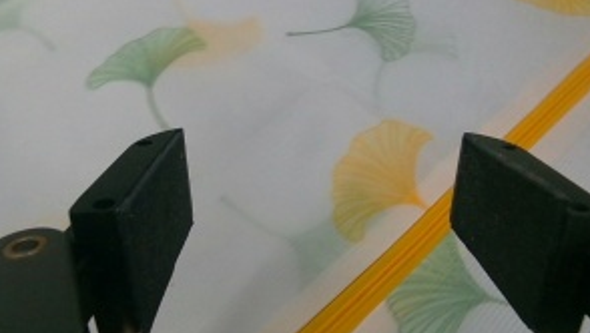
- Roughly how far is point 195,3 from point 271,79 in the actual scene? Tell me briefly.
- Best guess: 7.1cm.
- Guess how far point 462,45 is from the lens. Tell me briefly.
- 19.9cm from the camera.
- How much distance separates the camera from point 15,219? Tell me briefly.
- Roughly 16.0cm from the viewpoint.
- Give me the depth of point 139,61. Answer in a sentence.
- It's 20.5cm away.
